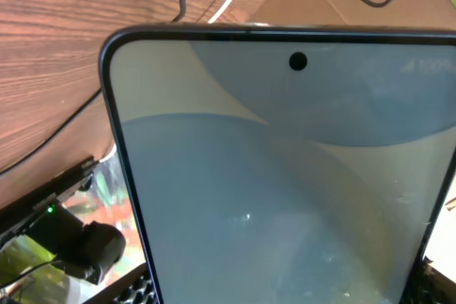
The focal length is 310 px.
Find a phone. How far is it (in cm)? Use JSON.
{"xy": [292, 128], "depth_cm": 6.6}
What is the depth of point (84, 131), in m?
0.446
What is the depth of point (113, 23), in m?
0.276
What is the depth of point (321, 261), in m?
0.081
